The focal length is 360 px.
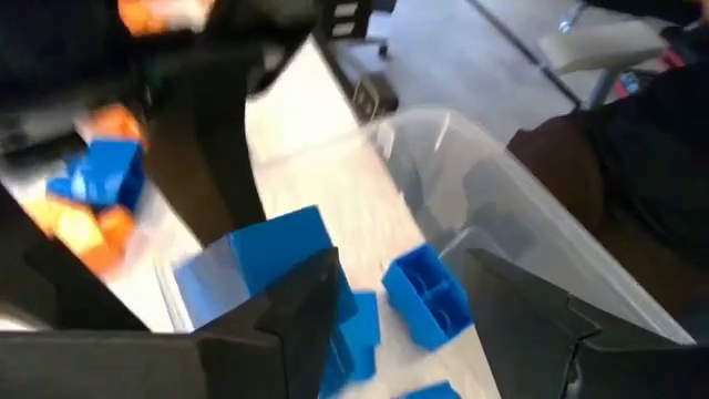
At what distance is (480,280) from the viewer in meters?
0.091

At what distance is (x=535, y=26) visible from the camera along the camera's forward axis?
7.329 ft

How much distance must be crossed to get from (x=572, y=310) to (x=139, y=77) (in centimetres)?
12.1

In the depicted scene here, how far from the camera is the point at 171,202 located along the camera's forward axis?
0.123m

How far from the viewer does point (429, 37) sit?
2.025 m

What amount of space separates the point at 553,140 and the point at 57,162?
0.747 metres

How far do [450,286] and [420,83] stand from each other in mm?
1685

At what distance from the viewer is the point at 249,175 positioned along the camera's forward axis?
0.105m

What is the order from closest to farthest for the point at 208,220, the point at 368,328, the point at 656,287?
1. the point at 208,220
2. the point at 368,328
3. the point at 656,287

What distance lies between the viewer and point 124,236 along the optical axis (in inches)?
10.51

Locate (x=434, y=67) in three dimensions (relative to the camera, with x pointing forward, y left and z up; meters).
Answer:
(1.871, -0.403, 0.710)

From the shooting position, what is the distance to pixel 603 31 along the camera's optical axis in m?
0.704

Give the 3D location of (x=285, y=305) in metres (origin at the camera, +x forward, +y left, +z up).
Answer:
(0.068, 0.014, -0.020)

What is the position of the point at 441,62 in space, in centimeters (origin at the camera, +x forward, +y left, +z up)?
(190.4, -44.6, 74.7)

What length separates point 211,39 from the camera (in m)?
0.119

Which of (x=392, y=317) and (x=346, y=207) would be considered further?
(x=346, y=207)

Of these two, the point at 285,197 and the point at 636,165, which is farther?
the point at 636,165

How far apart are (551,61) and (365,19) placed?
384 millimetres

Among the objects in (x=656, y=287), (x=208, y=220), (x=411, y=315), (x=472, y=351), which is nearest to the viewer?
(x=208, y=220)

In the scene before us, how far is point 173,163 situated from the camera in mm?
111

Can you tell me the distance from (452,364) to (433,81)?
1722 millimetres

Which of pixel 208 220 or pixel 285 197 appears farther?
pixel 285 197

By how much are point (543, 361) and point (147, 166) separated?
0.427 feet
